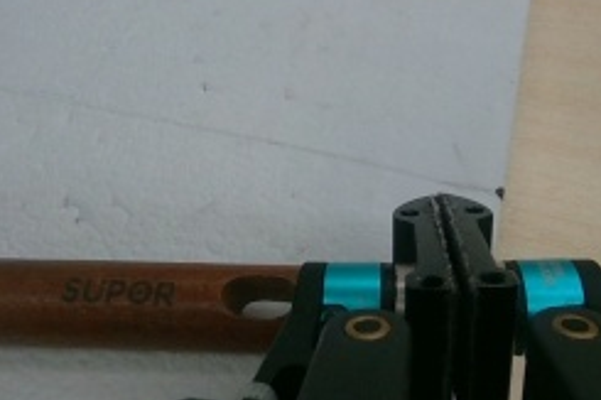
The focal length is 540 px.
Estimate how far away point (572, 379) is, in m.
0.060
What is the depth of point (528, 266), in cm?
8.3
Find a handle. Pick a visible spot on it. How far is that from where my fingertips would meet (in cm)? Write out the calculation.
Where the fingertips would meet: pixel (424, 253), depth ~ 11.2 cm
Handle: pixel (47, 298), depth ~ 10.8 cm
Ahead = object depth - fingertip depth = 10.8 - 11.2 = -0.4 cm
Right of the fingertips ~ -7.7 cm
Down from the fingertips ~ 0.9 cm
Distance = sqrt(ahead**2 + right**2 + down**2) = sqrt((-0.4)**2 + (-7.7)**2 + 0.9**2) = 7.8 cm
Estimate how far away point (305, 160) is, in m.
0.143
